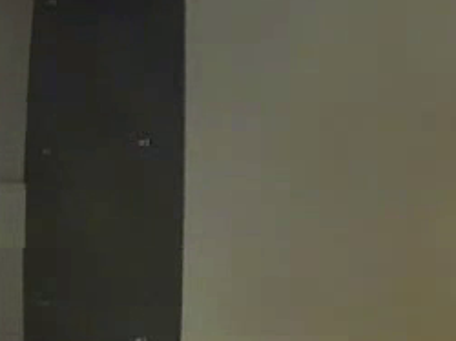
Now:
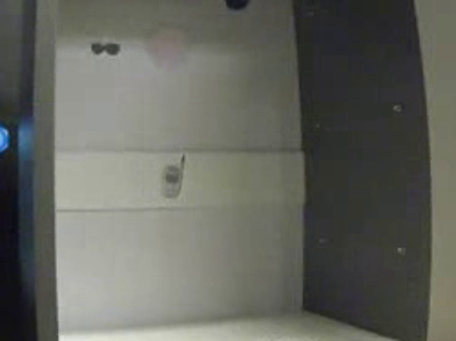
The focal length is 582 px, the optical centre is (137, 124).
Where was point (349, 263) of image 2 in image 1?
[76, 335]
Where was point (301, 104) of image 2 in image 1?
[23, 119]
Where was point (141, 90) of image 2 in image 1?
out of view
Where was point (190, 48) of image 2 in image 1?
out of view
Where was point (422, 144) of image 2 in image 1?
[174, 197]
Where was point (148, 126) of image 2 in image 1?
out of view
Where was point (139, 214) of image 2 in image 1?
out of view
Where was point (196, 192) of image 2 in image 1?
out of view
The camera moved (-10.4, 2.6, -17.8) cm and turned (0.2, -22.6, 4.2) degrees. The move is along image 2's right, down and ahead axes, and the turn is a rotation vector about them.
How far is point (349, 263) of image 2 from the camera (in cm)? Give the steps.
In image 1: (76, 335)
Lens distortion: too large to triangulate
Estimated depth ≈ 64.0 cm
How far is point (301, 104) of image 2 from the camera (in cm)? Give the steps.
In image 1: (23, 119)
Lens distortion: too large to triangulate
Estimated depth ≈ 76.3 cm
